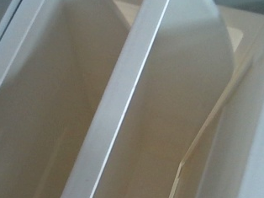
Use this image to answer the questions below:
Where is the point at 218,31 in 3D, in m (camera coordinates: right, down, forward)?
(0.048, -0.038, 0.204)

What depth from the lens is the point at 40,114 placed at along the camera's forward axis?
0.759ft

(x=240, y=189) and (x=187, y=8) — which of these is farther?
(x=187, y=8)

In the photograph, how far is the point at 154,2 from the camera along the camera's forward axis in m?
0.18

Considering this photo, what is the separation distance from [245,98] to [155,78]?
0.08m

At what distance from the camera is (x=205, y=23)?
0.660 feet

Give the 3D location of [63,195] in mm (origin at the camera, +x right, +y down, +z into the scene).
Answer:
(-30, 42, 136)

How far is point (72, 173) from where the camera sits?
0.14 meters

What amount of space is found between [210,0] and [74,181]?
122 mm

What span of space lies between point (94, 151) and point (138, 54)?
0.05 m

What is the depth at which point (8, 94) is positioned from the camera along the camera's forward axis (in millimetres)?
175

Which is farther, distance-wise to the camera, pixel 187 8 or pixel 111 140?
pixel 187 8

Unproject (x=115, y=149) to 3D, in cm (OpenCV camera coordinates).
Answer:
(-1.2, 3.6, 23.0)

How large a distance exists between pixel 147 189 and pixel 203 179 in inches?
8.87

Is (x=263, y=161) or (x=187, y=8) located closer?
(x=263, y=161)

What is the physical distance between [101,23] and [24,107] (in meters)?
0.08

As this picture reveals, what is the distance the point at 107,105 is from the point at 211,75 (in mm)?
107

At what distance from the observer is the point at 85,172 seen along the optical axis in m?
0.14

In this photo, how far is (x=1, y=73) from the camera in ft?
0.53

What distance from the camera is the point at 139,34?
17.2 cm

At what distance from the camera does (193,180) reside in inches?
9.56
